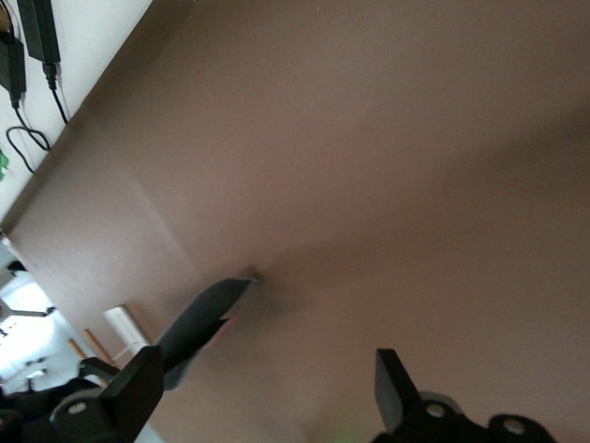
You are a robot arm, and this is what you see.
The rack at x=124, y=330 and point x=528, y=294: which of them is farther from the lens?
The rack at x=124, y=330
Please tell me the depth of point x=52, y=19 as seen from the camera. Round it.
0.62m
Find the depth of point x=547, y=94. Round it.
0.36m
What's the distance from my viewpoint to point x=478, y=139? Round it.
0.40m
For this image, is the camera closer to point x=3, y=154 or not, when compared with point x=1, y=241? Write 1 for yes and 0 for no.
1
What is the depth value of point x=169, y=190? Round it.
0.69m
